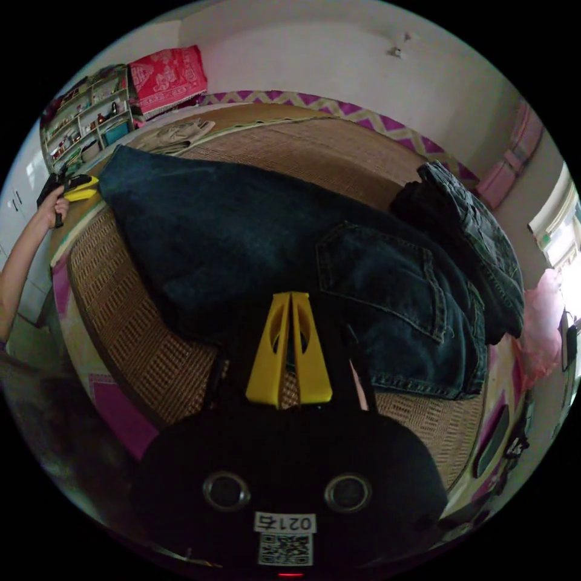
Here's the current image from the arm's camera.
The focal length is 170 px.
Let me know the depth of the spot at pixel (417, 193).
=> About 11.0 in.
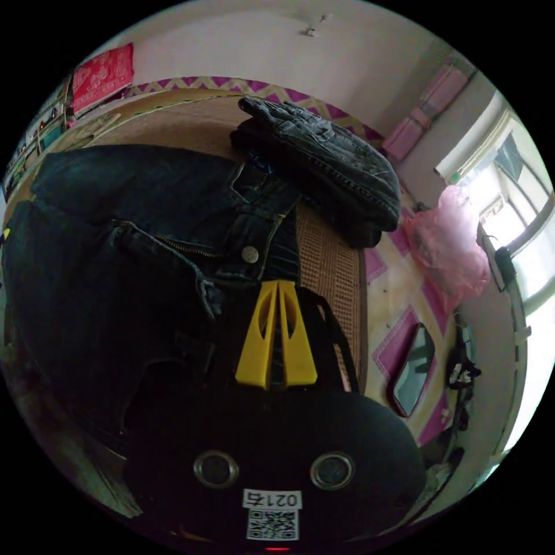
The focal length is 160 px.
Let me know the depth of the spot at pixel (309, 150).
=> About 10.6 in.
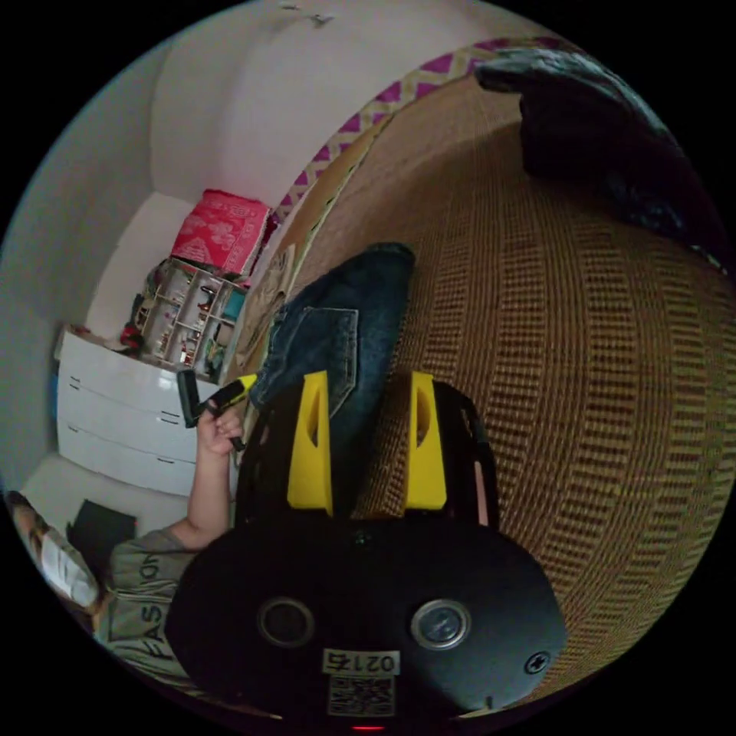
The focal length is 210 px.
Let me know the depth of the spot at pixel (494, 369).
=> About 6.1 in.
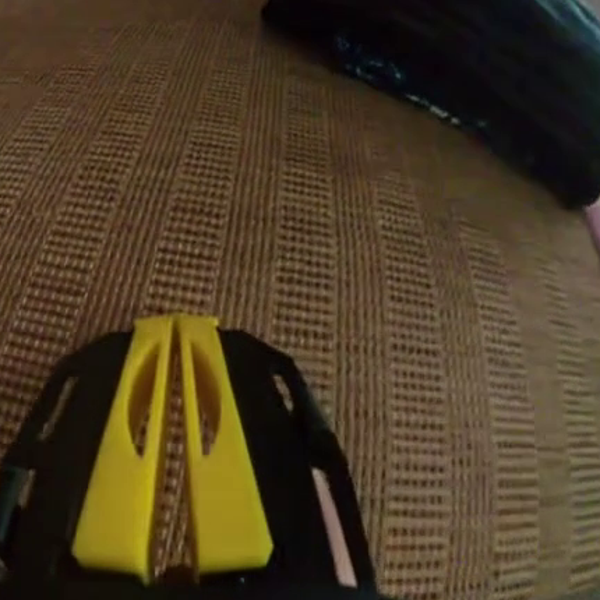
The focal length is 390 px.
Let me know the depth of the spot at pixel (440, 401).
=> About 9.1 in.
